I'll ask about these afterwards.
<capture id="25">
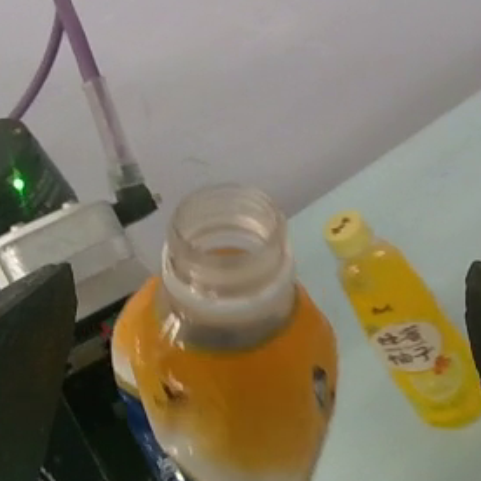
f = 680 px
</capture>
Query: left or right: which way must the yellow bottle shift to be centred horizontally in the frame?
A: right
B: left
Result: B
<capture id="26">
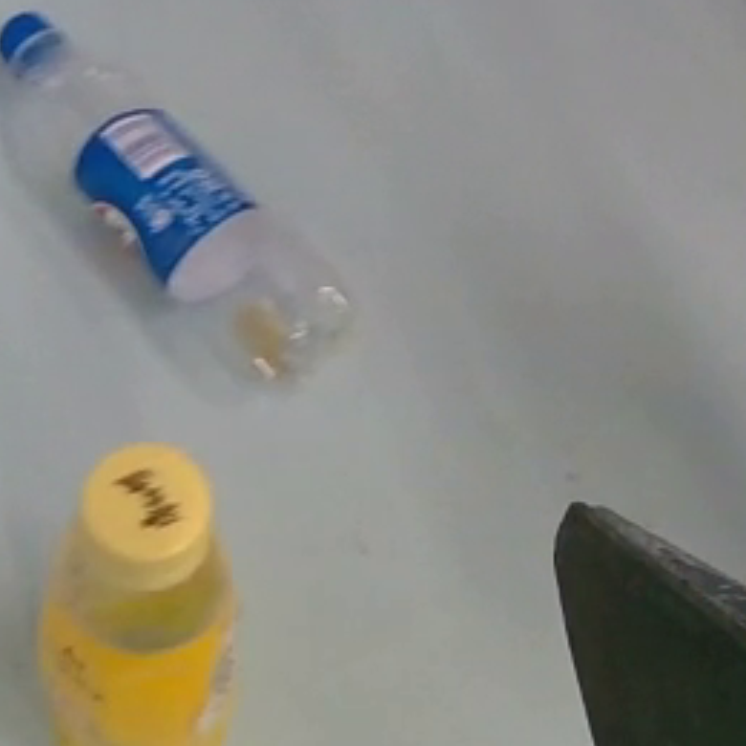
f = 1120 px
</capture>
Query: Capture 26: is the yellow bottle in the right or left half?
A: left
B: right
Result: A
